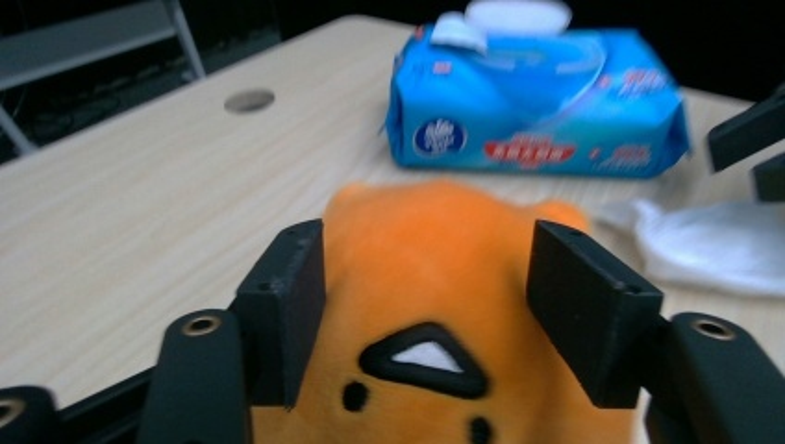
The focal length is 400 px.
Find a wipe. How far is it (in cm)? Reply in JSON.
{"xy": [711, 246], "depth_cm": 22.6}
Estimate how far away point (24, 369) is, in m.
0.20
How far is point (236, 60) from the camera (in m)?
2.21
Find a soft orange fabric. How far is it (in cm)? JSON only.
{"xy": [428, 241], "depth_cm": 13.7}
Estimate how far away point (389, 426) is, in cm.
10.3
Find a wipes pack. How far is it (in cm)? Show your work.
Pixel: (537, 104)
Edge pixels: (390, 94), (681, 105)
Span in the image = √((681 − 390)² + (105 − 94)²) = 291 px
Physical span ≈ 18.7 cm
Distance = focal length × physical span ÷ span in the image = 400 × 18.7 ÷ 291 = 25.7 cm
